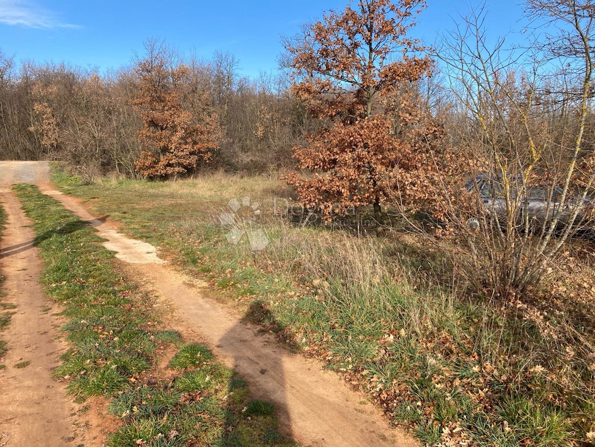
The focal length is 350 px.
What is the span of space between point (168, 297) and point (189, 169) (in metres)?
22.9

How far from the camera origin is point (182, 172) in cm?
2688

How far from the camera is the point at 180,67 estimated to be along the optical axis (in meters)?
25.8

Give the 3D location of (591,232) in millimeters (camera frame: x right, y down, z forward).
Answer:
(4500, 140, 5289)

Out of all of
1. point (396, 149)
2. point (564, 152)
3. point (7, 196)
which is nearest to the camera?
point (564, 152)

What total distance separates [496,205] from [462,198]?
45 centimetres

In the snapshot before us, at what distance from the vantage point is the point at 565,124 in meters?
4.73

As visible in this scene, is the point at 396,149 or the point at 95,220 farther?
the point at 95,220

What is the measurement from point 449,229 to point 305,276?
8.86ft

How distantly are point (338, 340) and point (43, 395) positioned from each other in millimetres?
3393

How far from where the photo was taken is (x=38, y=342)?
180 inches

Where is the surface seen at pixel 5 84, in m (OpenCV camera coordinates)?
(-33.06, -15.68, 39.12)

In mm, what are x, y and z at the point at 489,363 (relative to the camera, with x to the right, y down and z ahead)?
(2177, 1581, 3918)

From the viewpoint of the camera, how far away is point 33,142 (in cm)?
3944

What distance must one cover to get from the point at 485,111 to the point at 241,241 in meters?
6.03

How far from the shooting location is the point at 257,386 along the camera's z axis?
12.9 ft

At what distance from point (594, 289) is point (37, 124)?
1877 inches

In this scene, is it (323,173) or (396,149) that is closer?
(396,149)

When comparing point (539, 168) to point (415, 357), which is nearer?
point (415, 357)

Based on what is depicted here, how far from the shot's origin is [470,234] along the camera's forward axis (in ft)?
16.4

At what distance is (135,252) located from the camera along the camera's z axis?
8.83 meters

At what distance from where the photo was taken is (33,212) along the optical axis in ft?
42.7

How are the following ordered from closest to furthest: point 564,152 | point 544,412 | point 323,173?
1. point 544,412
2. point 564,152
3. point 323,173
